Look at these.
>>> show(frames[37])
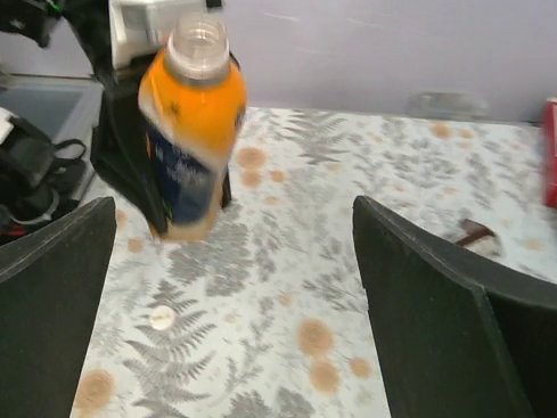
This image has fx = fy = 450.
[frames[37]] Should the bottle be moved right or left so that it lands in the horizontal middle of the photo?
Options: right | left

right

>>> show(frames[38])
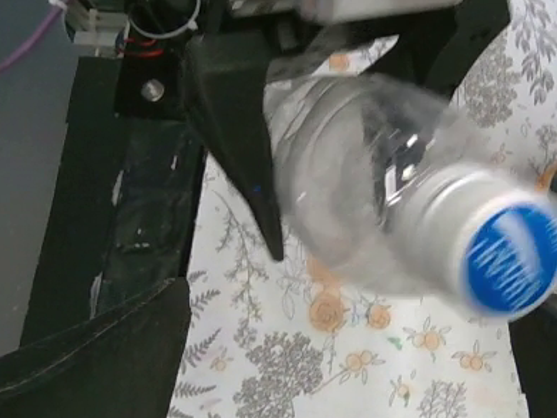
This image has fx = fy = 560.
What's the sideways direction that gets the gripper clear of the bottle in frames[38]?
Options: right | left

left

